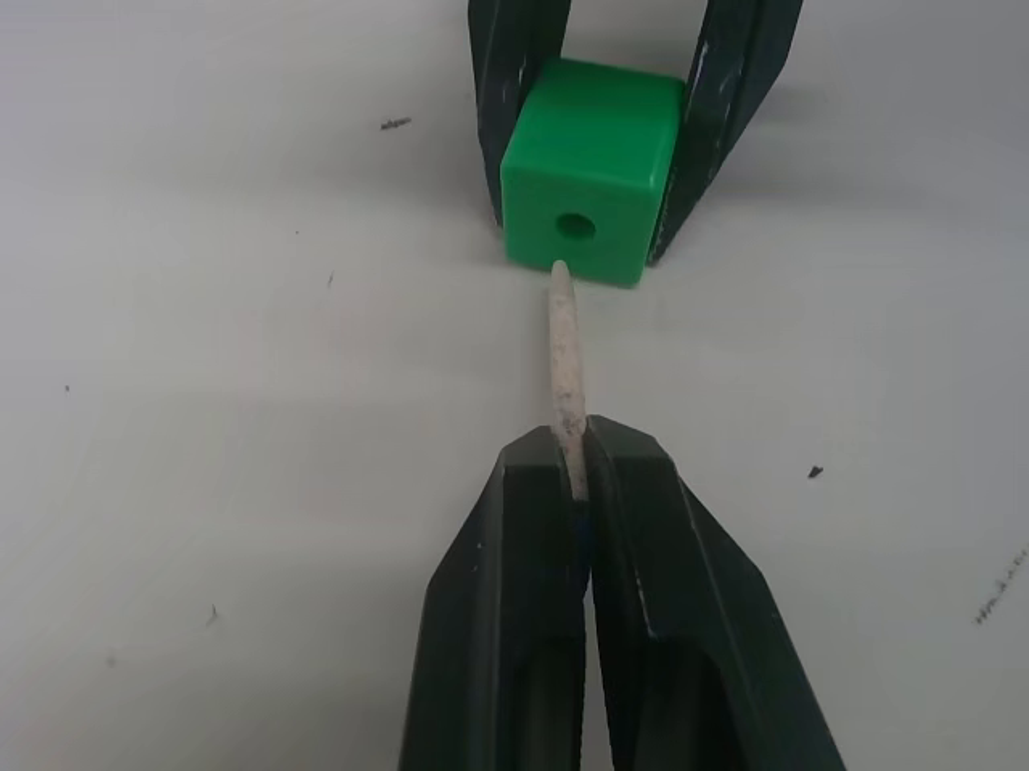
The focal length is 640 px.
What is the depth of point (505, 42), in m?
0.113
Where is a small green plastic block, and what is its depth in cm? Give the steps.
Location: (587, 159)
Edges: (565, 260), (607, 67)
Apparent size = sqrt((607 - 565)**2 + (260 - 67)**2) = 198 px
Actual size ~ 3.6 cm
Distance from the camera = focal length * actual size / apparent size = 640 * 3.6 / 198 = 11.6 cm
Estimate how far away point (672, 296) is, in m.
0.124
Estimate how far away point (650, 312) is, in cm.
12.3
